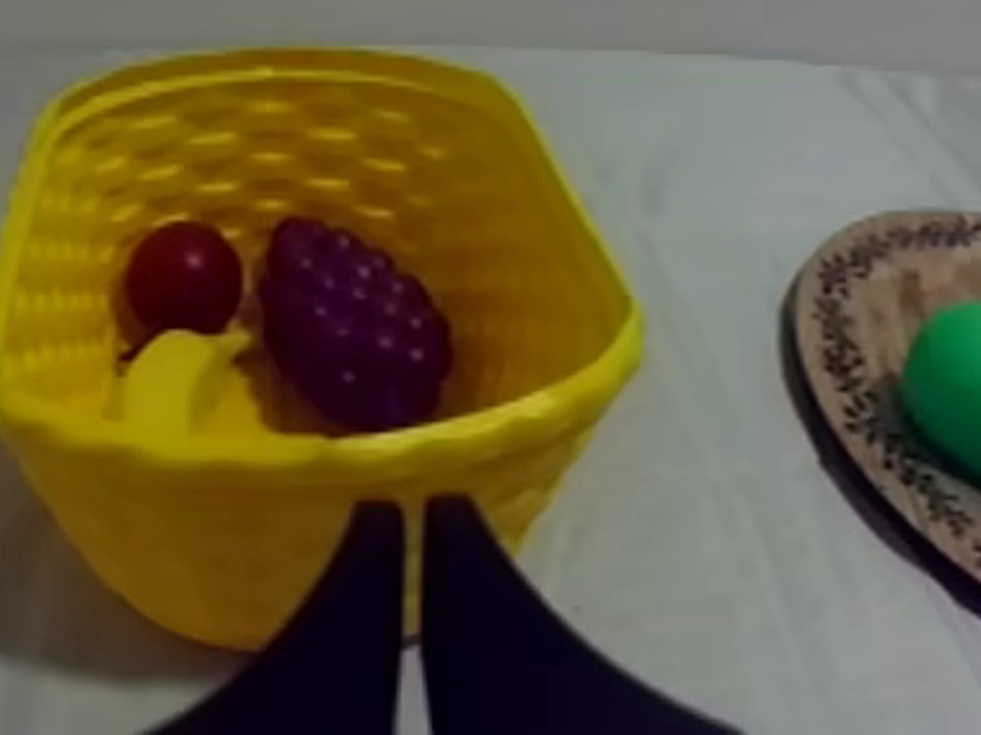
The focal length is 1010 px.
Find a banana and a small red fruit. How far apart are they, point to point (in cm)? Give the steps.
Banana: at (185, 381), depth: about 37.0 cm
Small red fruit: at (185, 278), depth: about 39.6 cm
Offset across the image: about 4.0 cm
Depth offset = 39.6 - 37.0 = 2.6 cm
Distance = sqrt(offset across the image^2 + depth offset^2) = sqrt(4.0^2 + 2.6^2) = 4.8 cm
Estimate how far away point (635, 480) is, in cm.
36.2
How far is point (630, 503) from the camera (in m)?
0.35
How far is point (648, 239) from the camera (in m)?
0.49
